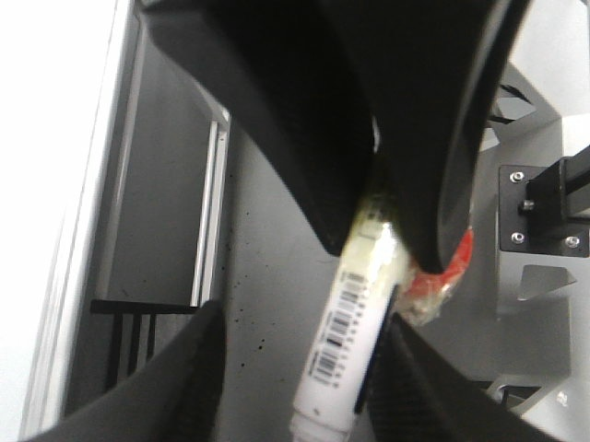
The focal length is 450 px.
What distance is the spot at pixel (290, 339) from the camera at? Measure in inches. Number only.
43.0

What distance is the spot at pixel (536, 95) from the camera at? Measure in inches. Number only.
19.0

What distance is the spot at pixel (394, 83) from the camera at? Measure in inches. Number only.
2.6

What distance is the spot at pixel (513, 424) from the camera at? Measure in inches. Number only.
2.6

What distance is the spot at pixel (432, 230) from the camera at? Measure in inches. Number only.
3.5

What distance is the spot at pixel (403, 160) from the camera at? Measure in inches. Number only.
3.1

